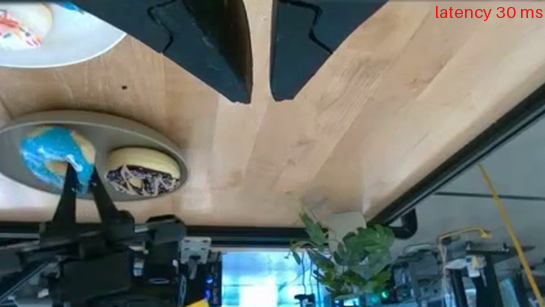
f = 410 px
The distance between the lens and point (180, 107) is 39.2 cm.
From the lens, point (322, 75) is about 35.4 cm away.
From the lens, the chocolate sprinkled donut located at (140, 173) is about 44.5 cm away.
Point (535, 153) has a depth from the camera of 207.1 cm.
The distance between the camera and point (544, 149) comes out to 203.0 cm.
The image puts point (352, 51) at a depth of 32.7 cm.
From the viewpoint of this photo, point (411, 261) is 352.6 cm away.
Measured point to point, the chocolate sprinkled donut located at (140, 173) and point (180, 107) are 9.8 cm apart.
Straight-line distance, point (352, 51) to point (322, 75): 3.7 cm.
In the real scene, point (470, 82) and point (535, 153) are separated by 209.4 cm, point to point.
